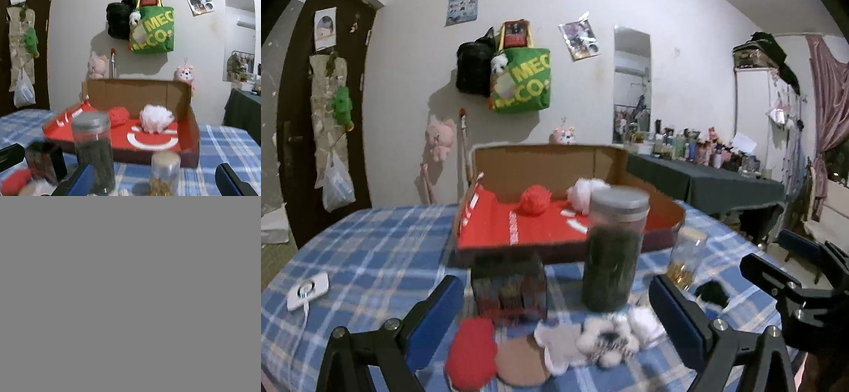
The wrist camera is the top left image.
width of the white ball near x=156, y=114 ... 100 mm.
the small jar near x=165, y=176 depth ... 214 mm.
